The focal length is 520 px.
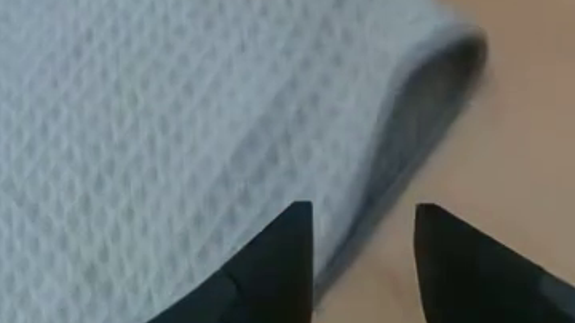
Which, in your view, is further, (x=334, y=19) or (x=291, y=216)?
(x=334, y=19)

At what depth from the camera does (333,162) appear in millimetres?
145

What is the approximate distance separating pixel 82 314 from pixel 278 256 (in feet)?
0.358

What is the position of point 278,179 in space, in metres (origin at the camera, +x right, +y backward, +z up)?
(-0.002, -0.150, -0.005)

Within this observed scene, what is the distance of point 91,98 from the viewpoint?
18.0 centimetres

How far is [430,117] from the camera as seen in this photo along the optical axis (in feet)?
0.456

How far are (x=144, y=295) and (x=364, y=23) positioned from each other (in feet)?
0.336

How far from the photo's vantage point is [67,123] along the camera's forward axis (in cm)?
18.1

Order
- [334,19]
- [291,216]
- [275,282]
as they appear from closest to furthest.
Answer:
1. [275,282]
2. [291,216]
3. [334,19]

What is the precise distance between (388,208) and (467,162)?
0.078 ft

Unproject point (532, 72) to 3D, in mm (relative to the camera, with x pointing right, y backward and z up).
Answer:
(65, -132, 23)

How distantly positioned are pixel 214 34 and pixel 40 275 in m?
0.094

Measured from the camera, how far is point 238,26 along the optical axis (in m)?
0.167

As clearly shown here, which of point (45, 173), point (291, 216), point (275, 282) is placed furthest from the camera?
point (45, 173)

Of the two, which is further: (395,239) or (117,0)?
(117,0)

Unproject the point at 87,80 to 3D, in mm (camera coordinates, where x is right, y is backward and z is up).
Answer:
(-68, -182, 28)

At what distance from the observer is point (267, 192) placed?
0.494 feet

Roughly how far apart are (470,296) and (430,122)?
7.2cm

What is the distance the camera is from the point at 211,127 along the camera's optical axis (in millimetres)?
162

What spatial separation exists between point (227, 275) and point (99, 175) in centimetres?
11.4

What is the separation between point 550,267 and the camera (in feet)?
0.398

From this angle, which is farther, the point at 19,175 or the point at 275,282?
the point at 19,175

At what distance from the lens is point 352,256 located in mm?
139
